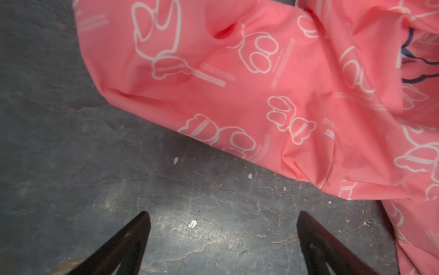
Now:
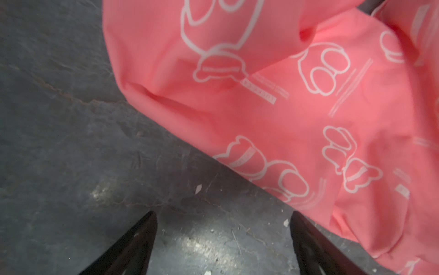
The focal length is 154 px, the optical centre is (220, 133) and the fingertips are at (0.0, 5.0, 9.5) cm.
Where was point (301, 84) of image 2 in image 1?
[244, 68]
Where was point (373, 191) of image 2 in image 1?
[313, 139]
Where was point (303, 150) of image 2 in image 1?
[252, 117]
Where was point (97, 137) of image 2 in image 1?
[91, 134]
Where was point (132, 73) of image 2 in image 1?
[108, 81]
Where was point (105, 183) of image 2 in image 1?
[103, 167]
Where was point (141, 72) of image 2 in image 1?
[114, 80]
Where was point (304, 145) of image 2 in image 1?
[253, 113]
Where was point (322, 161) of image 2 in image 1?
[266, 122]
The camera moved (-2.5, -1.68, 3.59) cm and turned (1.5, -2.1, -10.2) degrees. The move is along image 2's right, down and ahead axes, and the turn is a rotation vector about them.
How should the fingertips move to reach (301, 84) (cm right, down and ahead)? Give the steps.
In image 1: (244, 68)
Lens distortion: small
Corrected for the turn = (244, 68) rotated by (-1.5, 2.1, 10.2) degrees = (260, 78)
Parallax in x = 260 - 301 = -41 px
Pixels from centre = 260 - 220 = 40 px
Depth = (focal length * move right - pixels from centre * move ahead) / parallax = (154 * (-2.5) - 40 * 3.59) / (-41) = (-385 - 143.6) / (-41) = -528.6 / (-41) = 12.9 cm
Right of the camera ≈ 6.8 cm
Down from the camera ≈ -3.9 cm
Offset = (right, down, depth) - fingertips = (6.8, -3.9, 12.9) - (0.0, 5.0, 9.5) = (6.8, -8.9, 3.4) cm
Between the fingers? no
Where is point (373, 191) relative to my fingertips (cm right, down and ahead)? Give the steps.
In image 1: (313, 139)
Lens distortion: small
Corrected for the turn = (313, 139) rotated by (-1.5, 2.1, 10.2) degrees = (318, 161)
Parallax in x = 318 - 373 = -55 px
Pixels from centre = 318 - 220 = 98 px
Depth = (focal length * move right - pixels from centre * move ahead) / parallax = (154 * (-2.5) - 98 * 3.59) / (-55) = (-385 - 351.82) / (-55) = -736.82 / (-55) = 13.4 cm
Right of the camera ≈ 13.4 cm
Down from the camera ≈ 4.7 cm
Offset = (right, down, depth) - fingertips = (13.4, 4.7, 13.4) - (0.0, 5.0, 9.5) = (13.4, -0.3, 3.9) cm
Between the fingers? no
